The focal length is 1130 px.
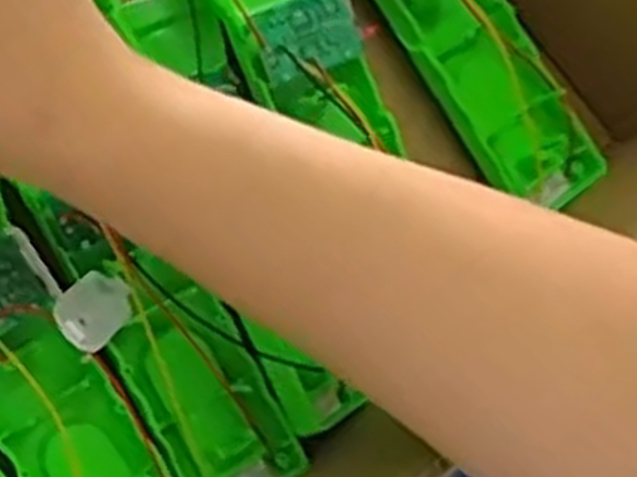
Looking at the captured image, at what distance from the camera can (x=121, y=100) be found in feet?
0.91

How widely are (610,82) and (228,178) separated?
21.8 cm

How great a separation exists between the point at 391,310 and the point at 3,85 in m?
0.11

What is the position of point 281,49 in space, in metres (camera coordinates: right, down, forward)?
(-0.013, -0.062, 0.384)

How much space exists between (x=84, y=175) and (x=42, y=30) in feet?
0.12

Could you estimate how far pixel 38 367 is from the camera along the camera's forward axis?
356 mm

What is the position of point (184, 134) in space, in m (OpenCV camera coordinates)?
(-0.033, -0.026, 0.282)

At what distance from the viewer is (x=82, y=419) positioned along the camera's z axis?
0.36m

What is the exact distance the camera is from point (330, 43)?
394mm

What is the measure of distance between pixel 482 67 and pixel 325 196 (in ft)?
0.55

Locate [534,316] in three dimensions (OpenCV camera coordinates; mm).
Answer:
(54, 20, 298)

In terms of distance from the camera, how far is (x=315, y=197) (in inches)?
11.34

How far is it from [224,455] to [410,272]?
11.1cm

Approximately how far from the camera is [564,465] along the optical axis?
1.001 feet

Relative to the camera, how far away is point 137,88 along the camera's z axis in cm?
27.9

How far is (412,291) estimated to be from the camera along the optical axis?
29.7 centimetres

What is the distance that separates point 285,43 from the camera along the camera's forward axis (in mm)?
388
